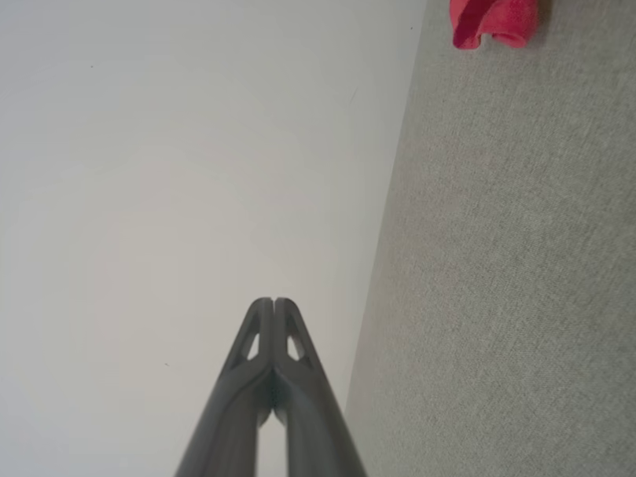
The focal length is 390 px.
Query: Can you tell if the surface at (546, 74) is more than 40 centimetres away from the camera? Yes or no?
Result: no
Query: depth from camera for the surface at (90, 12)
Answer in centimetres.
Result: roughly 43.4 centimetres
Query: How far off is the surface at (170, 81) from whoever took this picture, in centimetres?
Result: roughly 48.8 centimetres
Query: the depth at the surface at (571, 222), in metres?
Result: roughly 0.168 metres
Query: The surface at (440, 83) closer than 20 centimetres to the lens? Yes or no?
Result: no
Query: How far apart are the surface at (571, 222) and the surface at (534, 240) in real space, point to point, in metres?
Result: roughly 0.022 metres
